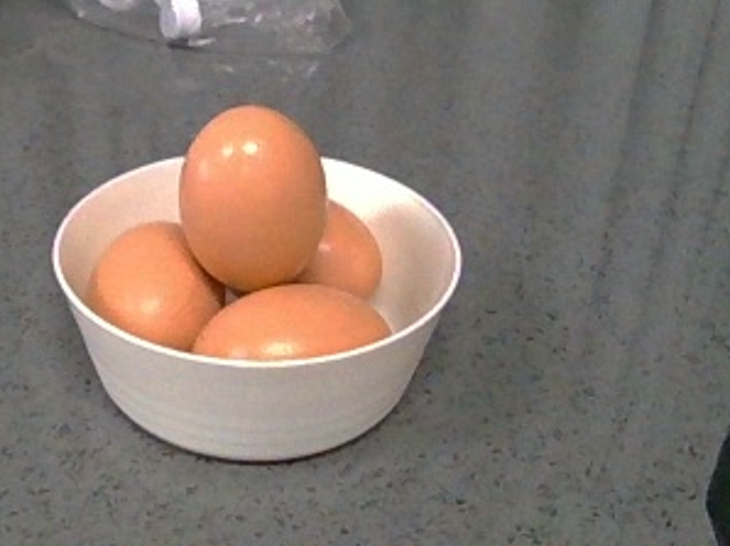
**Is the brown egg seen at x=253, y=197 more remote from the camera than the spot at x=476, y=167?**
No

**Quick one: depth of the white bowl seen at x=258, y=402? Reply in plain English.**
Depth: 24.8 cm.

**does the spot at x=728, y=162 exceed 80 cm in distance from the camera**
No

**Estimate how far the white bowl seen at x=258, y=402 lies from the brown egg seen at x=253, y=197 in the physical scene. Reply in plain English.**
Straight line: 5.5 cm.

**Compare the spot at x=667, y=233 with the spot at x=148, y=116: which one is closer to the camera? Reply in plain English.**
The spot at x=667, y=233 is closer.

